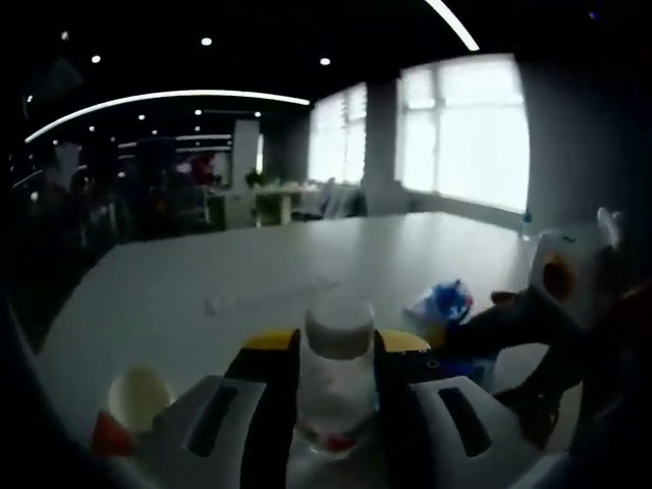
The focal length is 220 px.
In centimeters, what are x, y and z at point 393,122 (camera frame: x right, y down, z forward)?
(80.7, -159.3, 259.2)

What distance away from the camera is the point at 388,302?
0.413 metres

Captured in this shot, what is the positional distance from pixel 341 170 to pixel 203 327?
3.665 m

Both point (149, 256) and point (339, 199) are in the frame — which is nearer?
point (149, 256)

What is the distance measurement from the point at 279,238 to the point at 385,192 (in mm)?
1033

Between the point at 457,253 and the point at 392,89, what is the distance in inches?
110.65

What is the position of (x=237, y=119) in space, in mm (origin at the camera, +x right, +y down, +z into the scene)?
(-2430, -2983, 4436)

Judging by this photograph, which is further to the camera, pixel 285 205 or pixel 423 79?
pixel 285 205

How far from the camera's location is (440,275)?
1.774ft

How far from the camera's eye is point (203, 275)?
46.0cm

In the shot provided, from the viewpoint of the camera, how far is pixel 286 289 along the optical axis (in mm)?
442

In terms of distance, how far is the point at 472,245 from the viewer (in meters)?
0.852

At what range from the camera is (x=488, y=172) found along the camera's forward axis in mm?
1743

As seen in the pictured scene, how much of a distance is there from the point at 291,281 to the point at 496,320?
16.62 inches

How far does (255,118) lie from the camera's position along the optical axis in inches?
183.43

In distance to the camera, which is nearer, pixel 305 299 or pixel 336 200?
pixel 305 299

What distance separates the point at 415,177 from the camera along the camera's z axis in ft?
8.323
